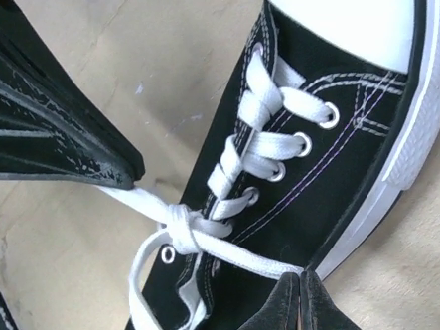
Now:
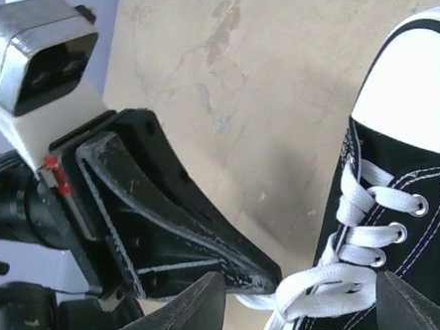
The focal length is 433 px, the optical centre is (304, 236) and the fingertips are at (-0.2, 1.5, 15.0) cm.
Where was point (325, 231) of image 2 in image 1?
[214, 134]
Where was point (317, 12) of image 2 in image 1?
out of view
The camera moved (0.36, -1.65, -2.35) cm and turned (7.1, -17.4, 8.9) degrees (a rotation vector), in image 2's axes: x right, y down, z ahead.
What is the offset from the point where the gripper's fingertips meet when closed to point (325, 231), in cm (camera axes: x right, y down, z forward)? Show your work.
Same point in image 1: (214, 134)
Lens distortion: small
Without the rotation = (214, 134) rotated by (-7.1, 17.4, -8.9) degrees = (337, 195)
Parallax in y = 195 - 231 = -36 px
Pixels from centre = 195 - 236 = -41 px
Depth = (focal length * move down - pixels from centre * move ahead) / parallax = (433 * (-1.65) - (-41) * (-2.35)) / (-36) = (-714.45 - 96.35) / (-36) = -810.8 / (-36) = 22.5 cm
Right of the camera = (x - centre x) * depth / focal length = (325 - 304) * 22.5 / 433 = 1.1 cm
Down from the camera = (y - centre y) * depth / focal length = (231 - 236) * 22.5 / 433 = -0.3 cm
From the fingertips = (right, down, depth) - fingertips = (1.1, -0.3, 22.5) - (-0.2, 1.5, 15.0) = (1.3, -1.8, 7.5) cm
Between the fingers? no
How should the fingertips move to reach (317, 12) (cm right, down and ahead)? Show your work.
Same point in image 1: out of view, so can't triangulate
Estimated depth ≈ 26.9 cm
Right of the camera = (x - centre x) * depth / focal length = (317 - 304) * 26.9 / 433 = 0.8 cm
Down from the camera = (y - centre y) * depth / focal length = (12 - 236) * 26.9 / 433 = -13.9 cm
From the fingertips = (right, down, depth) - fingertips = (0.8, -13.9, 26.9) - (-0.2, 1.5, 15.0) = (1.0, -15.4, 11.9) cm
Between the fingers? no
